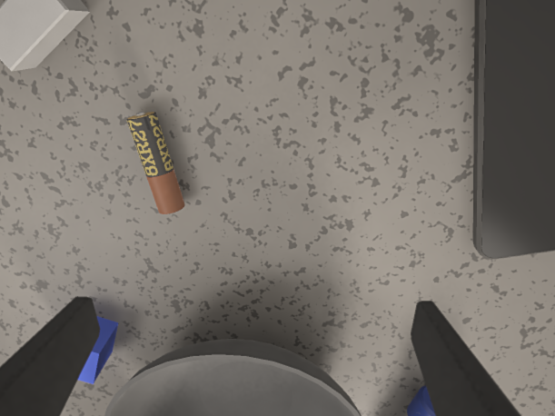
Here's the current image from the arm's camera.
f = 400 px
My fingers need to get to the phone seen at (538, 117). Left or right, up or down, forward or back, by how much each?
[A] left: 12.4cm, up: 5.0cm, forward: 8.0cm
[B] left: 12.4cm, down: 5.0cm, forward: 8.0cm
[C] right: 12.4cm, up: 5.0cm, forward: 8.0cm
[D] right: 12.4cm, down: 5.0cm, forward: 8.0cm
[C] right: 12.4cm, up: 5.0cm, forward: 8.0cm

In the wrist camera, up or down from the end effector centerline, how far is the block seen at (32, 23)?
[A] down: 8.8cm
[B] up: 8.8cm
[B] up: 8.8cm

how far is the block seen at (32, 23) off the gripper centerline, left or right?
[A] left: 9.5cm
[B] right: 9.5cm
[A] left: 9.5cm

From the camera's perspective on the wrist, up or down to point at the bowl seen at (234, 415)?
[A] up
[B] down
[B] down

